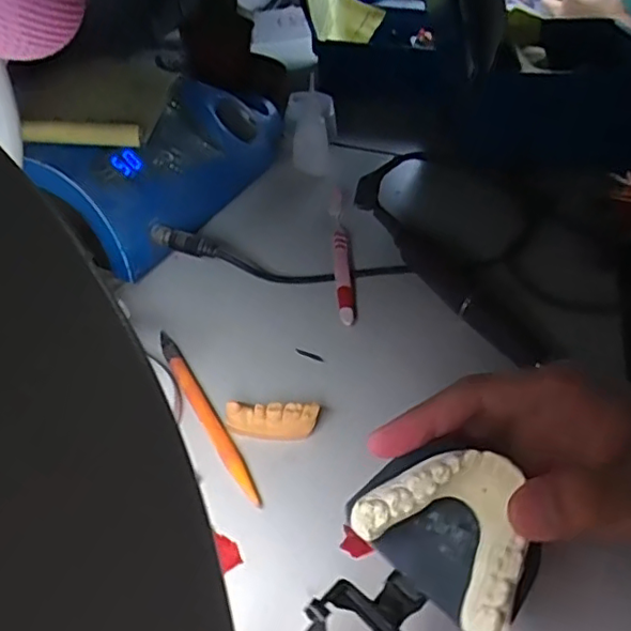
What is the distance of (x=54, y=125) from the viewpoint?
1.385 feet

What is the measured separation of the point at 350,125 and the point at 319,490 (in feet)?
1.757

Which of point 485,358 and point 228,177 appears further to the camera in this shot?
point 228,177

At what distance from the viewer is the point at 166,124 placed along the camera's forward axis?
19.44 inches

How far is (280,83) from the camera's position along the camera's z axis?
742 mm

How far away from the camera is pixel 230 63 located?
712 mm

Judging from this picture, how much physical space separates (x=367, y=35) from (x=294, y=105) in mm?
238

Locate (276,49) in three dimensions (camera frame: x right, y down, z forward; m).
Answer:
(-0.054, -0.369, 0.887)

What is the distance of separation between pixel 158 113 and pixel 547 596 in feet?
1.352

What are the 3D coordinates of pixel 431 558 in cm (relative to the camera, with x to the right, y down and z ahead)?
(4.4, 9.2, 24.1)

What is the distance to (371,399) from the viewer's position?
376 mm

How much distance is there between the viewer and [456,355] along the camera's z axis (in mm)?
412

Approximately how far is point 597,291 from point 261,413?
0.275 meters

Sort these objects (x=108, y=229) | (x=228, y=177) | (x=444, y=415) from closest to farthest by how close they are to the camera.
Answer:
(x=444, y=415), (x=108, y=229), (x=228, y=177)

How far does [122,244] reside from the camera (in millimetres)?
431

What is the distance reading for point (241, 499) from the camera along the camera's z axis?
320 mm

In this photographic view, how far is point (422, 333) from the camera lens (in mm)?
427

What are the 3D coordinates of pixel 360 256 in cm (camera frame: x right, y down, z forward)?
(3.5, -4.5, 48.9)

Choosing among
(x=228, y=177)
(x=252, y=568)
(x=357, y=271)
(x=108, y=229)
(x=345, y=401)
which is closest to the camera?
(x=252, y=568)

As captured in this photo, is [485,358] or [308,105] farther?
[308,105]

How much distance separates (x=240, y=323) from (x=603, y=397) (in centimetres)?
23.8

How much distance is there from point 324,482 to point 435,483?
0.109 m

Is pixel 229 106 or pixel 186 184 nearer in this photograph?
pixel 186 184
